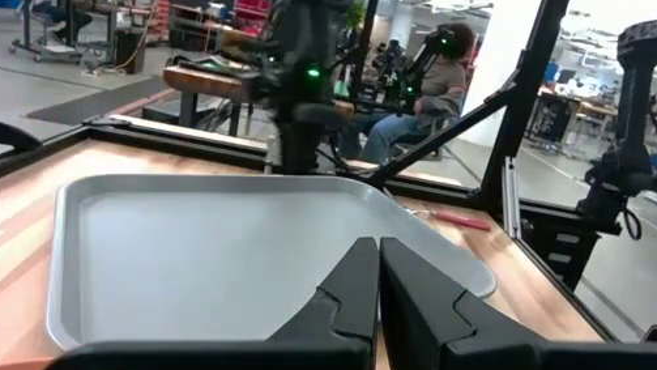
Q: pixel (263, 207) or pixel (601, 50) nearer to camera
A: Pixel (263, 207) sits closer.
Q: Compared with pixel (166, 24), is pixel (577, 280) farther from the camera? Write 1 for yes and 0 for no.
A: 0
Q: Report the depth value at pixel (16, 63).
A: It's 453 centimeters away.
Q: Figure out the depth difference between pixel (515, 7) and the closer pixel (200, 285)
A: 404 centimeters, approximately.
